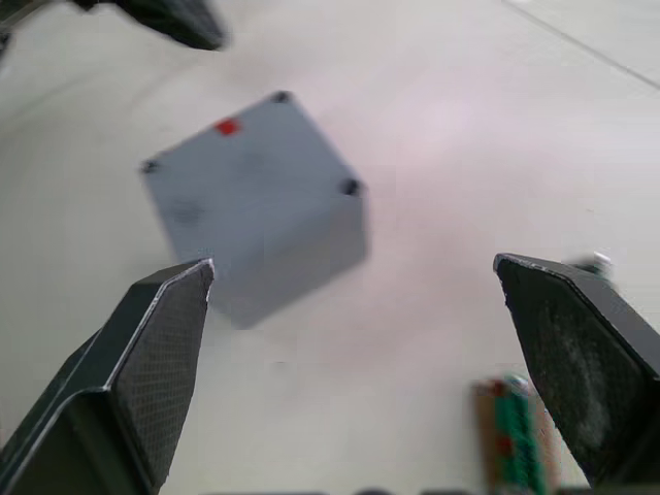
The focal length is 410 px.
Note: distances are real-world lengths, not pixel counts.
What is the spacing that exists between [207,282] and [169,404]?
3.5 centimetres

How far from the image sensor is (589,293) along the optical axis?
6.9 cm

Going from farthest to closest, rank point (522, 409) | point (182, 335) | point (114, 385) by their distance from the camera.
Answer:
1. point (522, 409)
2. point (182, 335)
3. point (114, 385)

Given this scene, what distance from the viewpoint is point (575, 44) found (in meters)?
0.255

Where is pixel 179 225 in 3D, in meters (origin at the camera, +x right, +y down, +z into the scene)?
(-0.059, -0.007, 0.154)

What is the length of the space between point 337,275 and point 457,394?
76 millimetres

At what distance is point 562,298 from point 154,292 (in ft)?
0.244

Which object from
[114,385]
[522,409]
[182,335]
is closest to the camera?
[114,385]

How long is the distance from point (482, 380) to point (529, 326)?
9.0 centimetres

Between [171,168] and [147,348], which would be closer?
[147,348]

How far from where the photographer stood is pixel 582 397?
2.71 inches

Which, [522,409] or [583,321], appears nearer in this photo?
[583,321]

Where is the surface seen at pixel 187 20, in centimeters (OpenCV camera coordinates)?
(-6.3, -9.7, 17.2)

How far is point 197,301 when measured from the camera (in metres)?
0.091

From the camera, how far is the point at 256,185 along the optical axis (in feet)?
0.524

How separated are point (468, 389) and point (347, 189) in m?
0.097

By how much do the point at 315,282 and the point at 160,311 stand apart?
0.125m

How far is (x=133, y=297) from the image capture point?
7.1 centimetres

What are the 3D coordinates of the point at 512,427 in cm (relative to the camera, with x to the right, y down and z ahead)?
(6.9, 7.0, 15.3)

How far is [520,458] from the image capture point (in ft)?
0.487

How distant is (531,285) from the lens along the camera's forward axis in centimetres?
8.5

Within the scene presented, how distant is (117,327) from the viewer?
6.5cm

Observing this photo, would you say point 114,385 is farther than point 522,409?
No
